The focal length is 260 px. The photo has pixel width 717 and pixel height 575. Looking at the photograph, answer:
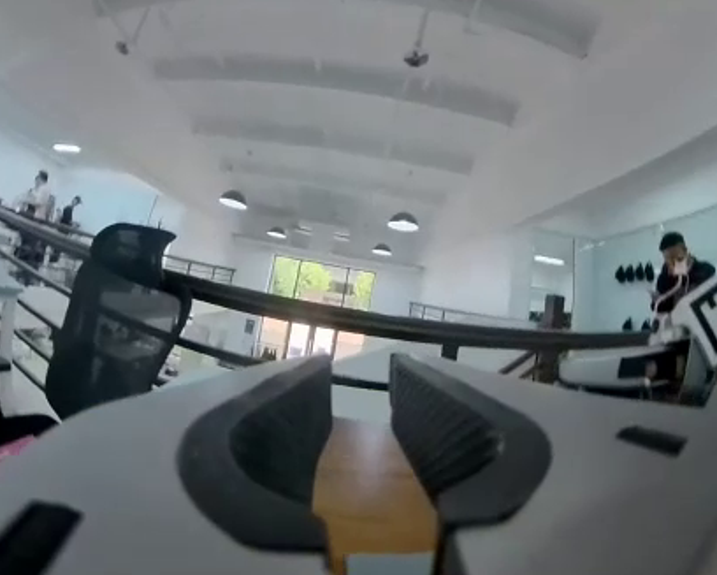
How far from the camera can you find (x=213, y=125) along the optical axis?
403.5 centimetres

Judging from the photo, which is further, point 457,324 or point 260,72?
point 260,72

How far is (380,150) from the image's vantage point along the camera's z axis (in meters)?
4.19

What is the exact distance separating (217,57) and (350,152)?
103.42 inches

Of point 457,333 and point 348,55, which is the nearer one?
point 457,333

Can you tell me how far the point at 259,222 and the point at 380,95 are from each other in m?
4.42

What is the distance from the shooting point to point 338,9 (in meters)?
1.73

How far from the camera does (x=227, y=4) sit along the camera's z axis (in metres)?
1.61

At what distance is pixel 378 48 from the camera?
2222mm

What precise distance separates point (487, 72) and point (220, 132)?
4.62 metres

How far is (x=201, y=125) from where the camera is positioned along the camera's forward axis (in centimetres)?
403.5

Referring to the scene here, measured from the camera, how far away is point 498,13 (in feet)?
4.66

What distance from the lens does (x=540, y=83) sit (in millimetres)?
2148

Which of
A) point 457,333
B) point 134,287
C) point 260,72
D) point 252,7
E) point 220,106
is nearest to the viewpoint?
point 134,287

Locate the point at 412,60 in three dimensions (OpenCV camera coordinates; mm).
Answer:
(430, -1722, 1544)

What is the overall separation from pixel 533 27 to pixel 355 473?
3336 mm

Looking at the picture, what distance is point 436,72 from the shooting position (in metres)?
2.45

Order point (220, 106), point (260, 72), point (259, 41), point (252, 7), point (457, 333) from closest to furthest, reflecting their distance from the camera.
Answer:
point (457, 333) → point (252, 7) → point (259, 41) → point (260, 72) → point (220, 106)

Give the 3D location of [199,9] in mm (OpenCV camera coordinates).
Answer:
(-1822, -2957, 1634)

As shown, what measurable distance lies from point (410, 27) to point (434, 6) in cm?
46.8

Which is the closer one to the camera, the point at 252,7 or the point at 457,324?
the point at 457,324

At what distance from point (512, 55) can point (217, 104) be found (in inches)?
175.86

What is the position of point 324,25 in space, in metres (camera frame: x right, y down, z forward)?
(-0.376, -2.763, 1.952)
